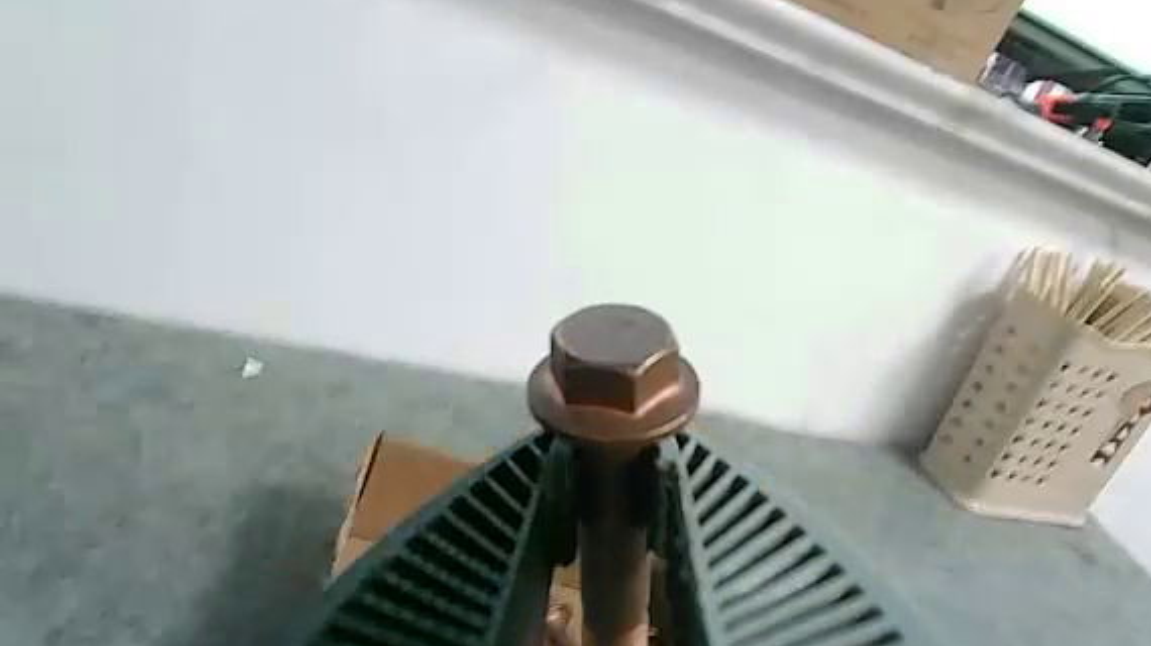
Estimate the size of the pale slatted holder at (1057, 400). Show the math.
Physical span ≈ 19.6 cm
Opposite edges: (992, 513), (1129, 285)
Span in pixels = sqrt((1129 - 992)^2 + (513 - 285)^2) = 266 px
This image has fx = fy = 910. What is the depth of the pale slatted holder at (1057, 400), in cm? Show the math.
Distance from the camera = focal length * physical span / span in pixels = 910 * 19.6 / 266 = 67.1 cm
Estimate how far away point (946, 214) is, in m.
0.61
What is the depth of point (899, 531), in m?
0.59
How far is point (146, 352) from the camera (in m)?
0.44
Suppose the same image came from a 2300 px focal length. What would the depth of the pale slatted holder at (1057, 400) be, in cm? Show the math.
Distance from the camera = focal length * physical span / span in pixels = 2300 * 19.6 / 266 = 169.5 cm
